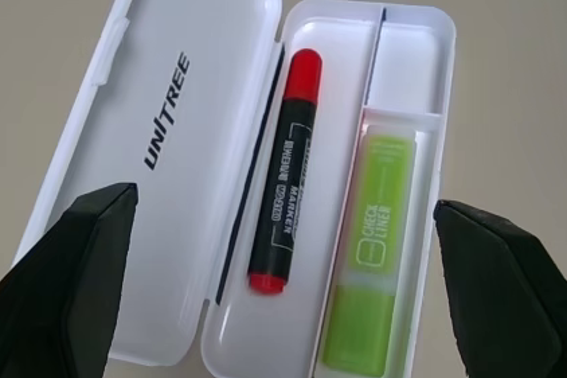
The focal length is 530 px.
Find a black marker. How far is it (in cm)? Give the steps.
Pixel: (288, 164)
Opposite edges: (269, 168), (304, 175)
Span in the image = √((304 - 269)² + (175 - 168)²) = 36 px
Real span ≈ 1.7 cm
Distance = focal length × real span / span in the image = 530 × 1.7 / 36 = 25.0 cm
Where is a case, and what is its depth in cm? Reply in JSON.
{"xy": [175, 110], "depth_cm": 22.9}
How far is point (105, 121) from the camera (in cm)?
19.7
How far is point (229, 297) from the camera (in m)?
0.239
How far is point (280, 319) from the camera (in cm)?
23.1
